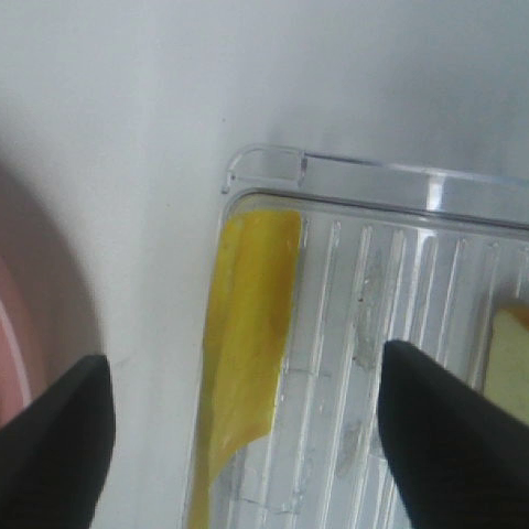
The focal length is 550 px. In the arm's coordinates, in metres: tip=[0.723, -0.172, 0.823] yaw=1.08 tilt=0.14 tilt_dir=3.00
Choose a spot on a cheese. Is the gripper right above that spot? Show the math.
Cheese: at (247, 320)
Going straight down, the gripper lands at: (241, 291)
Gap right in the picture ≈ 0.002 m
Gap up in the picture ≈ -0.009 m
Picture right, in the arm's axes = (cos(yaw), sin(yaw)) = (cos(1.08), sin(1.08)) = (0.471, 0.882)
Picture up, in the arm's axes = (-sin(yaw), cos(yaw)) = (-0.882, 0.471)
Move = gap right × picture right + gap up × picture up = 0.002 × (0.471, 0.882) + (-0.009) × (-0.882, 0.471) = (0.009, -0.002) m
Target = tip + move = (0.723, -0.172) + (0.009, -0.002) = (0.732, -0.174) m
Length of the move = √(0.009² + (-0.002)²) = 0.009 m
Lined up (within 0.02 m)? 0.009 < 0.02, so yes
